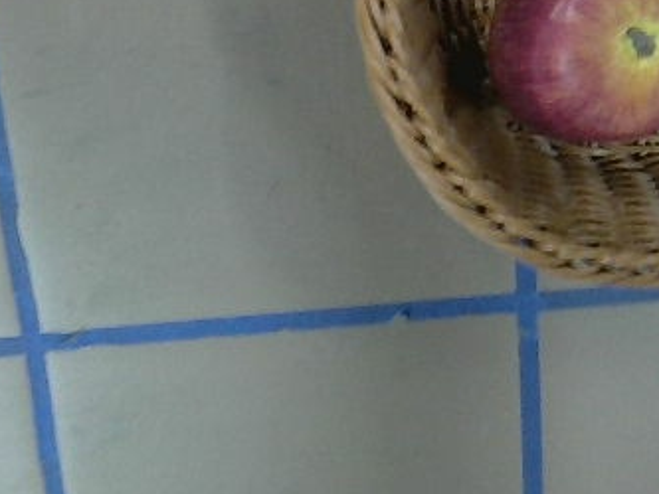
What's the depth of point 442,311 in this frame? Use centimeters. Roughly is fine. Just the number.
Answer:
44
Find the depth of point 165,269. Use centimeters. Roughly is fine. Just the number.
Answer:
43
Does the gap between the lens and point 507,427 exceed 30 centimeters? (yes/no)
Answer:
Yes.
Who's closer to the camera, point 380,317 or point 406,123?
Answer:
point 406,123
